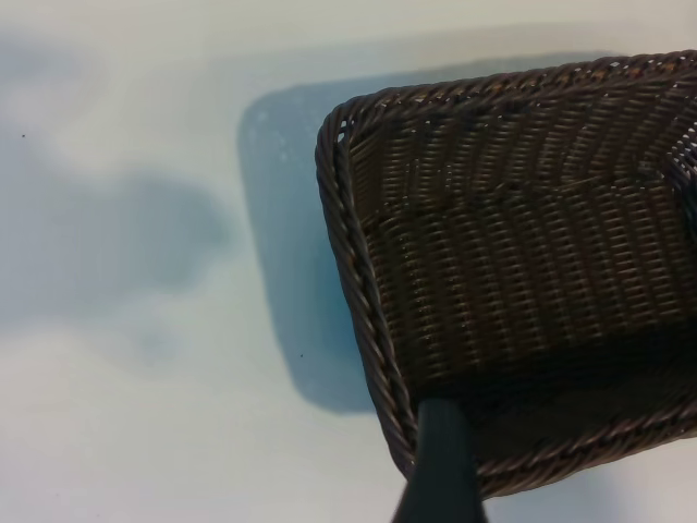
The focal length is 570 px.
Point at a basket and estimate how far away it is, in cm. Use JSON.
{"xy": [509, 213], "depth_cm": 36.6}
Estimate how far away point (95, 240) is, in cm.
32.0
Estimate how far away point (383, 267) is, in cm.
34.0
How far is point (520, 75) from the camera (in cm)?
30.1
